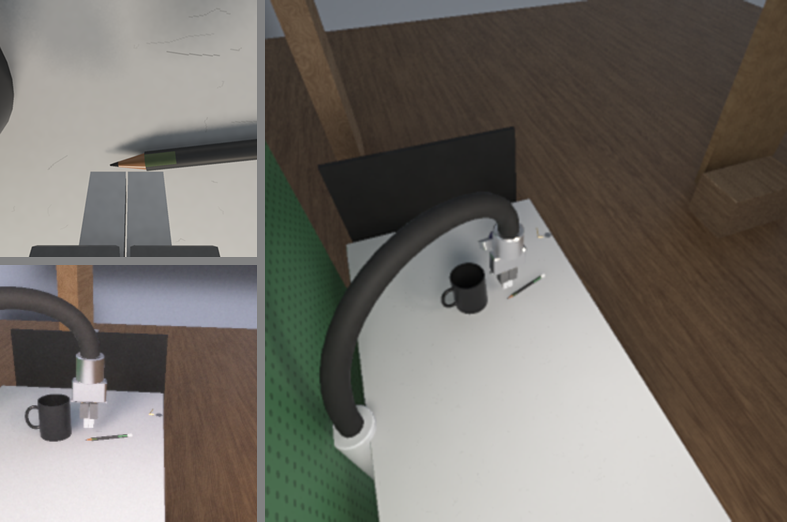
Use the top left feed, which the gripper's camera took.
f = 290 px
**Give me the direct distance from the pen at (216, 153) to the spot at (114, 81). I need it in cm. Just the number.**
5.6

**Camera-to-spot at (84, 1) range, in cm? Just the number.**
10.4

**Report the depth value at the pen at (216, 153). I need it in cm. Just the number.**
13.0

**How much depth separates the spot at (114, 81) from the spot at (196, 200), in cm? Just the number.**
3.9

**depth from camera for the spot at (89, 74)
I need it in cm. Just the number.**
12.0

